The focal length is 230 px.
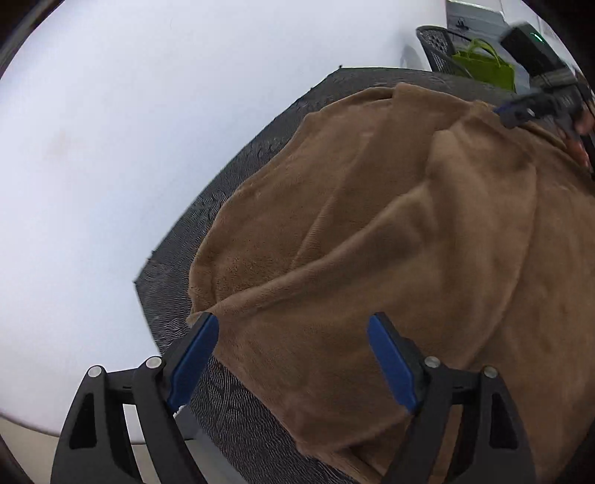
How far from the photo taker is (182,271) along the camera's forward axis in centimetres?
31.1

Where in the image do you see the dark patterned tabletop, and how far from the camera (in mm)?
(231, 178), 392 mm

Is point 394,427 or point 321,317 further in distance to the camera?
point 321,317

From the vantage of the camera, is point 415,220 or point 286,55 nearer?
point 415,220

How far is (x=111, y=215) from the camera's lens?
29.4 cm

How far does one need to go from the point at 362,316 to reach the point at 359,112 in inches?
12.77

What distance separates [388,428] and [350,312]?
95 millimetres

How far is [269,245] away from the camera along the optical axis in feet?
0.801

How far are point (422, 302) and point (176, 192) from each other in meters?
0.403

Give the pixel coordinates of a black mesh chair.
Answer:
[435, 40]

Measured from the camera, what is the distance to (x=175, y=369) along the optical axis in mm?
67

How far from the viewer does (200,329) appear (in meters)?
0.093

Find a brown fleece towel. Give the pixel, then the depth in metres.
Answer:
(391, 242), 0.178 metres

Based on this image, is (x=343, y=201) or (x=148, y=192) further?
(x=148, y=192)

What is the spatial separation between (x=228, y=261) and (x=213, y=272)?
0.021 metres

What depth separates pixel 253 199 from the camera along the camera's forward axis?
285 millimetres

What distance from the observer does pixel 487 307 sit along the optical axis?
12.3 centimetres

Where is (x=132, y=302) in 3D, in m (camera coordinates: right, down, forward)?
(-0.331, 0.097, 0.381)

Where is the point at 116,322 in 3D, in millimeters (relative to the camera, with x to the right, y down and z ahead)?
(-374, 143, 366)

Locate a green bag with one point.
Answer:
[483, 63]

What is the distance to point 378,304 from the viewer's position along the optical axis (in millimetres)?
165
